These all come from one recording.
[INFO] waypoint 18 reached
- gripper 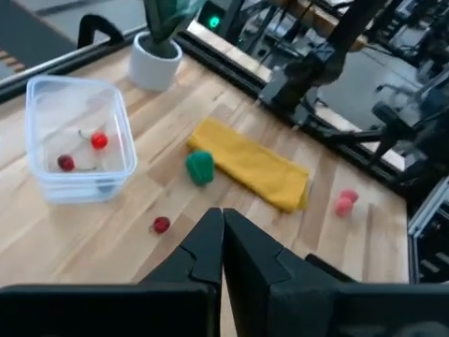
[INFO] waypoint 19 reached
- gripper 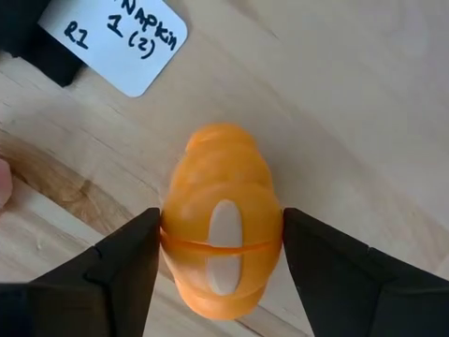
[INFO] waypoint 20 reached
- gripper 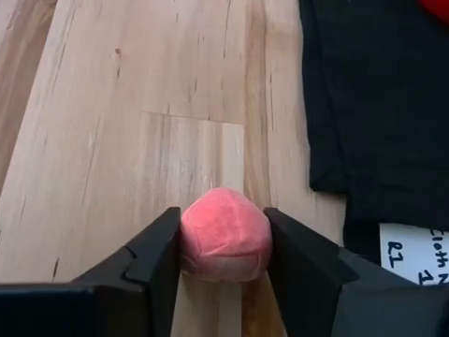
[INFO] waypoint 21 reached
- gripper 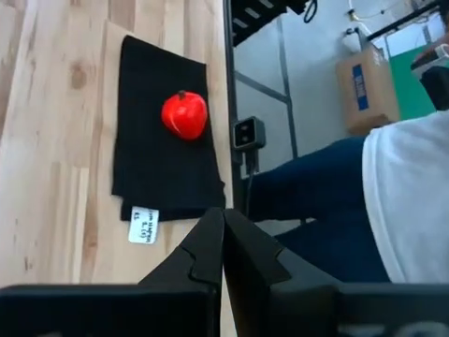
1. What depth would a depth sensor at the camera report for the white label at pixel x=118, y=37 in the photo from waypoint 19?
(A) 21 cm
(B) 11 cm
B
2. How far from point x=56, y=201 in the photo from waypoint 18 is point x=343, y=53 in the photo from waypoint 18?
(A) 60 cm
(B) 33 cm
A
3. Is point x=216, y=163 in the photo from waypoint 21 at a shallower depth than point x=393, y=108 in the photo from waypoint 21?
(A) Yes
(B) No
A
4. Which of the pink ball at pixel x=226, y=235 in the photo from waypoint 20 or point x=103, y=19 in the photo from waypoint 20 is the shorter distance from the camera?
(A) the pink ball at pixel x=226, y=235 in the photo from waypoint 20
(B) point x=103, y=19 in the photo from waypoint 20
A
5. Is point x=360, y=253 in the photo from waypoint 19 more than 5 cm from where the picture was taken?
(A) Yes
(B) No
A
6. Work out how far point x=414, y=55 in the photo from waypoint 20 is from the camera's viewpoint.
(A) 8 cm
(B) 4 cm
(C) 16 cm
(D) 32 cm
C
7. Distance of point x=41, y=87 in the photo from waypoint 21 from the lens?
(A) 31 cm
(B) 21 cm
A
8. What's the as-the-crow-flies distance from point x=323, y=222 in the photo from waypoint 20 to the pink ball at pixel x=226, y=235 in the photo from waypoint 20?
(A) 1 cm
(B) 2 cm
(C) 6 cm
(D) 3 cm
C
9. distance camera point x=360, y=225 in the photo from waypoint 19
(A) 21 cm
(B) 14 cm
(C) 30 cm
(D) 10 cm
B
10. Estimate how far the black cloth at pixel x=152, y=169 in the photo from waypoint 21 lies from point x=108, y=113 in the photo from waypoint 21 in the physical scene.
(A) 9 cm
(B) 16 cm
A
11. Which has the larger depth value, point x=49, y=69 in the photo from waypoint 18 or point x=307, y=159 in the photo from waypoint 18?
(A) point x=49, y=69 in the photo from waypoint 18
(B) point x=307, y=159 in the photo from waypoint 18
B
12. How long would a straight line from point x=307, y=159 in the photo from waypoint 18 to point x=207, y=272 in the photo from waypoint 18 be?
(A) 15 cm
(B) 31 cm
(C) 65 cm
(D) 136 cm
C
